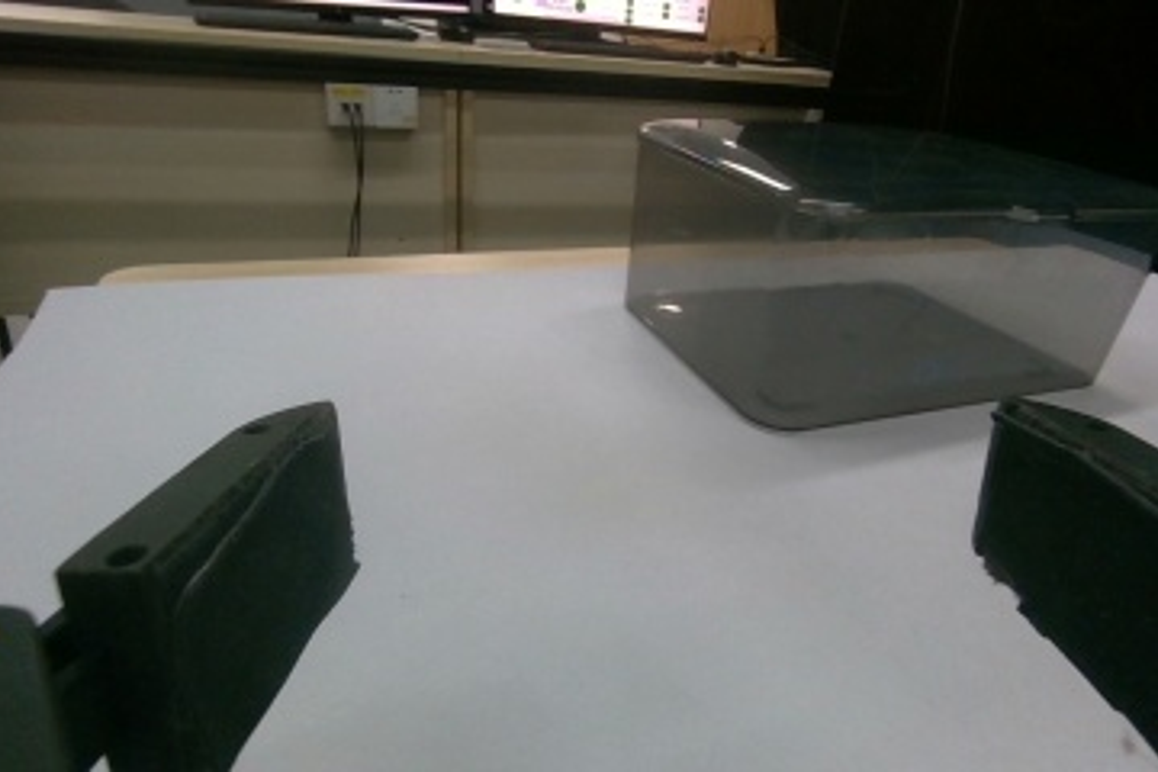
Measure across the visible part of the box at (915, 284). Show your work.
Actual span ≈ 25.9 cm
Edge pixels: (628, 262), (1135, 301)
Span in the image = √((1135 − 628)² + (301 − 262)²) = 508 px
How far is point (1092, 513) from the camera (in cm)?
7.4
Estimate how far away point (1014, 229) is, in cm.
29.4
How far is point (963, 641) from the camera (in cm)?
21.0
